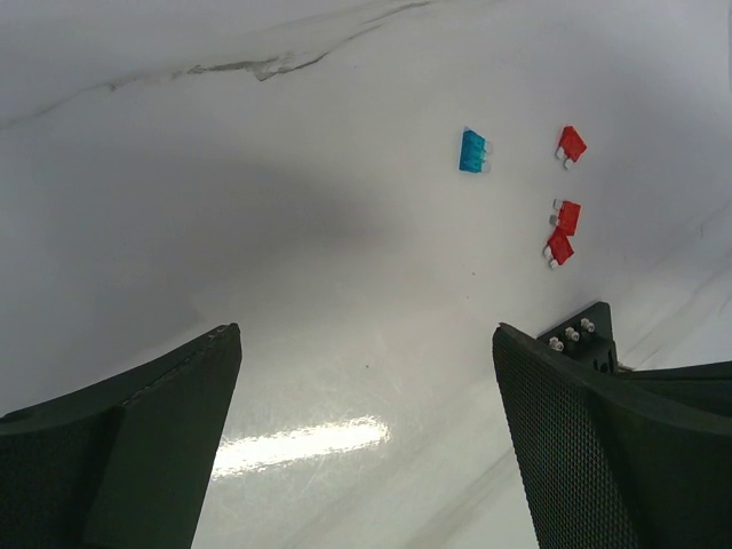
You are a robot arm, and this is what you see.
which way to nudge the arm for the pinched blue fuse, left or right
right
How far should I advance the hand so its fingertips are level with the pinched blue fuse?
about 10.3 cm
